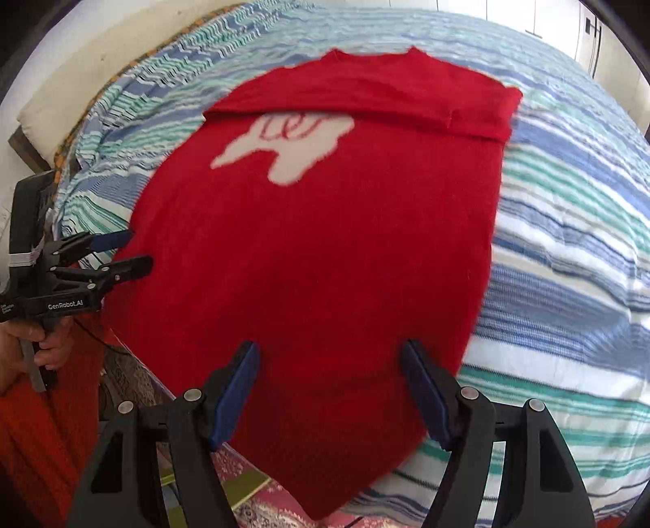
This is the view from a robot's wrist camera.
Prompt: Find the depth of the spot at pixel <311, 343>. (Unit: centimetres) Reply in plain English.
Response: The picture puts the spot at pixel <311, 343> at a depth of 11.6 centimetres.

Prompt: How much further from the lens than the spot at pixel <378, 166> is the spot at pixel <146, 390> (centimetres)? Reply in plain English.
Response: The range offset of the spot at pixel <146, 390> beyond the spot at pixel <378, 166> is 48.1 centimetres.

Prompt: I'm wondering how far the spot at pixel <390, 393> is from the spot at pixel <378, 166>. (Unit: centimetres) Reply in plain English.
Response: A string stretched from the spot at pixel <378, 166> to the spot at pixel <390, 393> would measure 14.1 centimetres.

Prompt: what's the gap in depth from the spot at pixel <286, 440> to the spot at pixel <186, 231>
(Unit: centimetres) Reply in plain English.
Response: Relative to the spot at pixel <286, 440>, the spot at pixel <186, 231> is further back by 7.1 centimetres.

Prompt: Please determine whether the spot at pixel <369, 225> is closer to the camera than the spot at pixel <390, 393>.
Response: no

